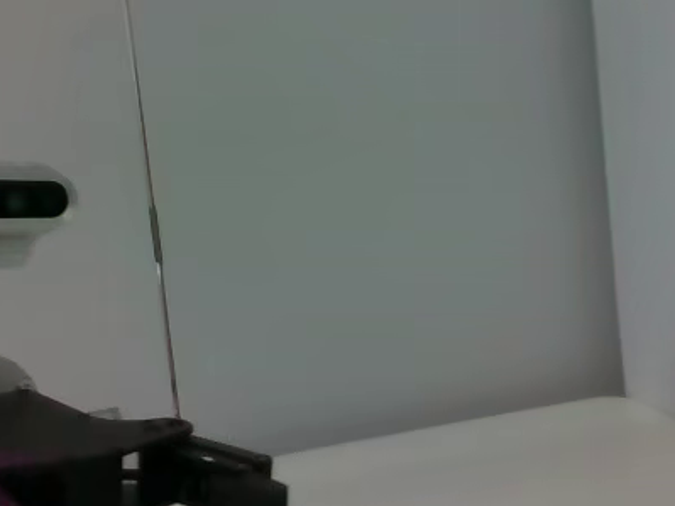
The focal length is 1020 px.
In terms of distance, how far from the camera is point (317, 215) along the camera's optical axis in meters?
0.774

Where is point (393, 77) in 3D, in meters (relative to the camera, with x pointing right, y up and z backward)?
(0.042, 0.134, -0.772)

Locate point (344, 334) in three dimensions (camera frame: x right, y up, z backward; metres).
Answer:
(0.005, -0.063, -0.791)

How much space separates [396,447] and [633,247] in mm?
233

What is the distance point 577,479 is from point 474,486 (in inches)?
2.64

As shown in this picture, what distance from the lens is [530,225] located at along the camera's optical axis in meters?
0.811

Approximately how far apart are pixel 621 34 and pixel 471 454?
1.070ft

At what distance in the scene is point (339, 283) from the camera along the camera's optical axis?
785mm

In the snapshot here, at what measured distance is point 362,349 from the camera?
0.796 meters

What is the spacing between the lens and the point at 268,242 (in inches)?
30.29

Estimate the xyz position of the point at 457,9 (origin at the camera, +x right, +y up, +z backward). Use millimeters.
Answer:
(92, 186, -776)

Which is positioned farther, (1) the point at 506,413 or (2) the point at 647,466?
(1) the point at 506,413

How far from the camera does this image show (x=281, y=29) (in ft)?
2.461

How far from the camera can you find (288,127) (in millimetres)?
761

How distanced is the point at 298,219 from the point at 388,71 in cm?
13.1

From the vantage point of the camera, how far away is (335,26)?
75.8cm

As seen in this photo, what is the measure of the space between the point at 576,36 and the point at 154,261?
36.8 centimetres

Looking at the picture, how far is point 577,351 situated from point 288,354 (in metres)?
0.234

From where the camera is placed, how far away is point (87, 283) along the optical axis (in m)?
0.747
